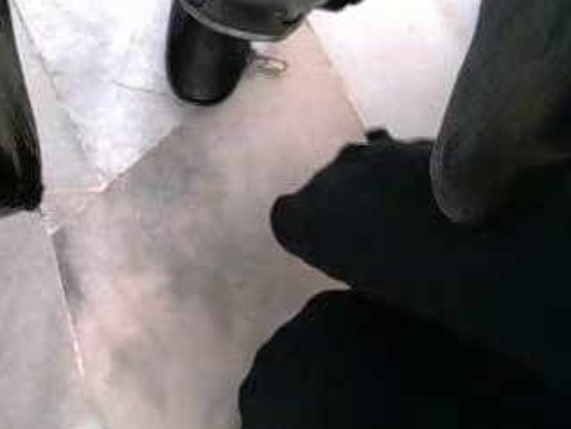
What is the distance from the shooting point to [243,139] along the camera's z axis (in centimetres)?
62.2

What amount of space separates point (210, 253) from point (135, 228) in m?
0.069

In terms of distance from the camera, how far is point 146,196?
1.994ft

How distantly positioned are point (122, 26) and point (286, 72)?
144 millimetres

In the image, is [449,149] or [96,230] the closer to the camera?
[449,149]

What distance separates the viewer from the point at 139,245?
60.7 centimetres

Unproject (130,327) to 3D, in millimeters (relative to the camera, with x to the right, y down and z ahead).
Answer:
(-136, 99, 608)

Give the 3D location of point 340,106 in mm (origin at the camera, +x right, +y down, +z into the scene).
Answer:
(46, -93, 636)

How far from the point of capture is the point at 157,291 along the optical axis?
610mm

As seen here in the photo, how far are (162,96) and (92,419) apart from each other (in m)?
0.290

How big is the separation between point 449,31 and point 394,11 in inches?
2.08

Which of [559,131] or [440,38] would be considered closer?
[559,131]

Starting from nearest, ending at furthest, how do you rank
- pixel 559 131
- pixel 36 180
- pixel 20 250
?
pixel 559 131 → pixel 36 180 → pixel 20 250

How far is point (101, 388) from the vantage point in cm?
60.9

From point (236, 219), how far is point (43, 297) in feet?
0.587

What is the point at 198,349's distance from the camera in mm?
617

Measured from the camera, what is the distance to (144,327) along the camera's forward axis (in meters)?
0.609

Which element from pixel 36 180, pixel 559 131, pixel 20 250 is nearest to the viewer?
pixel 559 131

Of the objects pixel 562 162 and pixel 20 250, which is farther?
pixel 20 250

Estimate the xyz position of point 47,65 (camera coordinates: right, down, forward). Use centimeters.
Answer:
(-19.9, -12.4, 59.1)

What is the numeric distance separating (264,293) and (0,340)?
23.3cm

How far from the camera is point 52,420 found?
60.4 centimetres

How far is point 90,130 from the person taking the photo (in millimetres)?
599
